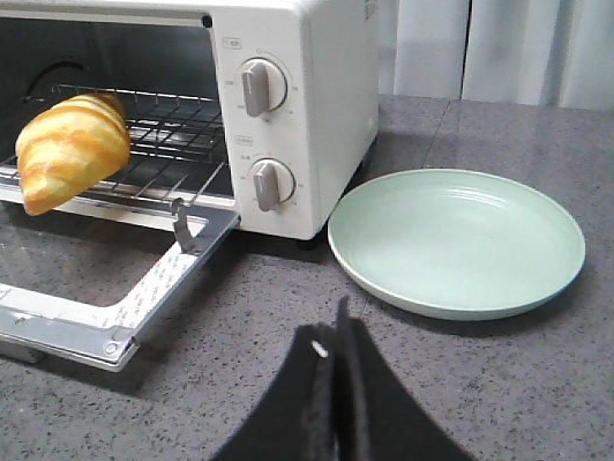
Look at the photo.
> What's the depth of point (345, 81) in this frame? Roughly is fine.
approx. 45 cm
> Which of point (480, 49) and point (262, 214) is at the greater distance from the camera?
point (480, 49)
> In this photo, does point (461, 269) lie less than 68 cm from the point the shot was taken from?
yep
> Camera-to-point (336, 56) range? Roughly is fine.
approx. 42 cm
> How far off is point (562, 156) from whoever took this picture? Roughly is fine.
approx. 60 cm
